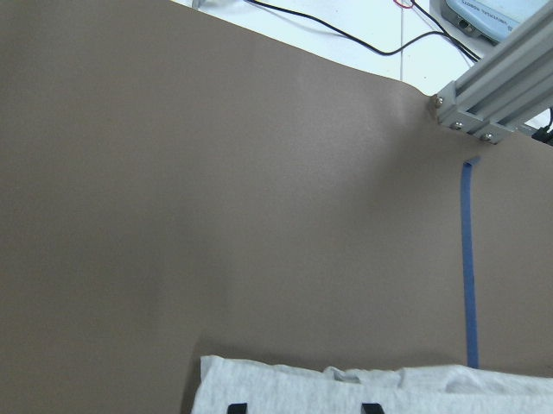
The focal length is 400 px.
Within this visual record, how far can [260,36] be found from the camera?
31.0 centimetres

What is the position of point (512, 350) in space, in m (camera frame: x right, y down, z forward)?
(0.169, 0.101, 0.286)

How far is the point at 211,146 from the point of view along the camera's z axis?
26.4 cm

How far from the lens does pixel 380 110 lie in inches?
12.76

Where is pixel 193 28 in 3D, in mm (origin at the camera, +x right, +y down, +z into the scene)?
(-61, -131, 292)

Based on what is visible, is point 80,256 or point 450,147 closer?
point 80,256

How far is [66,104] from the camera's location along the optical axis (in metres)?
0.241

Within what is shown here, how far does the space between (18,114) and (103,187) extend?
0.211 ft

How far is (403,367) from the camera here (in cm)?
25.4

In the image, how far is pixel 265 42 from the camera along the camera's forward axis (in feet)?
1.016

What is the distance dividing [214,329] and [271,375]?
4.1cm

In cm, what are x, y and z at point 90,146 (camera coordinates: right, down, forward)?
(-11.0, -3.7, 23.7)

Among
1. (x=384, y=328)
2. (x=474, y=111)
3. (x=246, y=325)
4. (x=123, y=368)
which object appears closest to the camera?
(x=123, y=368)

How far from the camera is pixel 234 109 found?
0.916ft

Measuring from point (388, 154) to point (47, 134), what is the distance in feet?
0.762

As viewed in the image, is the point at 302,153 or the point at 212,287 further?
the point at 302,153

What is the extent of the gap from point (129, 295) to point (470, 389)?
0.223 metres

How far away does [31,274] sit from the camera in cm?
20.5

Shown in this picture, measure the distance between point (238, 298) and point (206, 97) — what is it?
0.137 metres

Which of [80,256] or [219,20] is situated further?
[219,20]

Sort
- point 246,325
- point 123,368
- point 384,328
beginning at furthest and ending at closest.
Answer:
point 384,328, point 246,325, point 123,368

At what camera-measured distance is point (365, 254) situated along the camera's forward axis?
0.273 meters

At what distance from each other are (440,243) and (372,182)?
68mm
